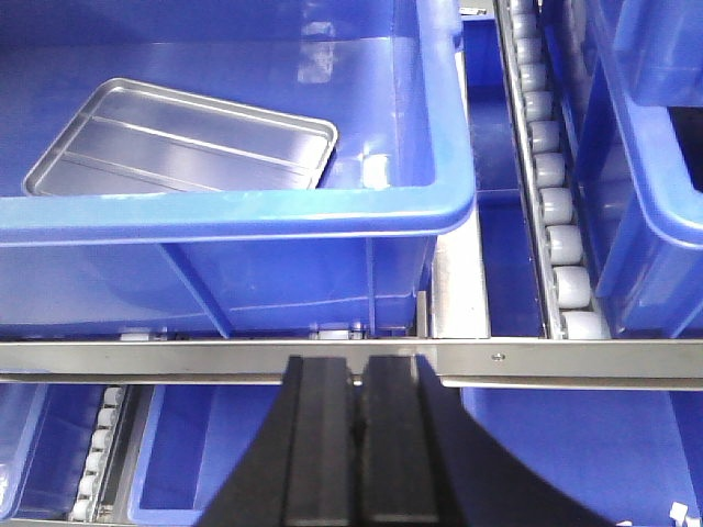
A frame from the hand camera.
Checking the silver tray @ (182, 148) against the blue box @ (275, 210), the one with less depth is the blue box.
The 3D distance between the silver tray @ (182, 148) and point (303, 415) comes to 43.9 cm.
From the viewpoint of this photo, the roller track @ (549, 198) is 45.0 cm away.
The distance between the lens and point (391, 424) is 9.3 cm.
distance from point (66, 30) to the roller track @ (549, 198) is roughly 49.4 cm
